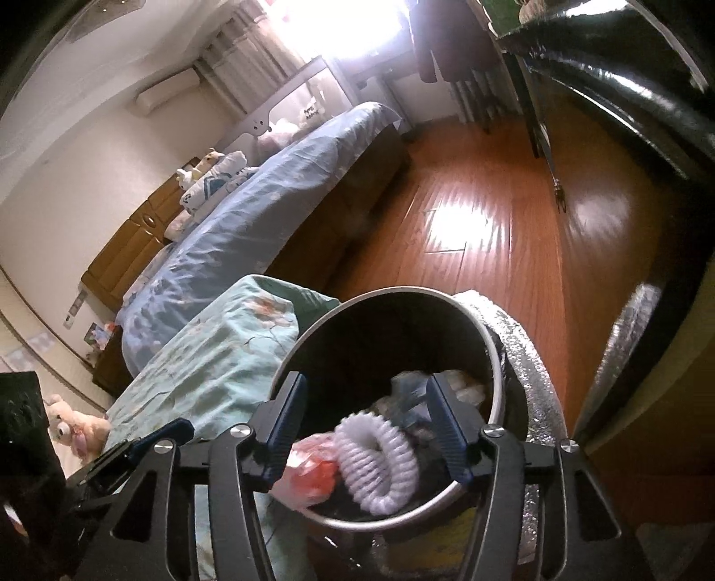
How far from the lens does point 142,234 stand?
6.214 feet

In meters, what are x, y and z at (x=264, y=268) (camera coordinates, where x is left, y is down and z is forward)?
(0.305, -0.120, 0.810)

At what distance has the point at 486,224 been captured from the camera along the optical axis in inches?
36.79

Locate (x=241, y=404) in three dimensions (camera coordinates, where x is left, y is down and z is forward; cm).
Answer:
(11.7, 9.3, 23.3)

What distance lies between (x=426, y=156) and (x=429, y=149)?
12.5 cm

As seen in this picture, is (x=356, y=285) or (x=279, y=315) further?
(x=356, y=285)

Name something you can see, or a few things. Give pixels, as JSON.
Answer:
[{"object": "white ribbed foam ring", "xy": [379, 461]}]

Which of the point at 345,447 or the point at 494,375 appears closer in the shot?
the point at 494,375

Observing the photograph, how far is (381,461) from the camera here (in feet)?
0.552

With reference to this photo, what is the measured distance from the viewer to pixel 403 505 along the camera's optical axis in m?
0.141

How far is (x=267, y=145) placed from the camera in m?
1.903

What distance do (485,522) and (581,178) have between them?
11.31 inches

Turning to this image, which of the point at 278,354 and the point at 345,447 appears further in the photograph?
the point at 278,354

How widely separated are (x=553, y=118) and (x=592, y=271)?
0.183 m

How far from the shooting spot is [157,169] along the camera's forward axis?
6.484 ft

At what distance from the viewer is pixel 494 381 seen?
0.144 meters

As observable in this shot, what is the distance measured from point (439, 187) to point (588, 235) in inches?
47.03

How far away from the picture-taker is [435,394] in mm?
101
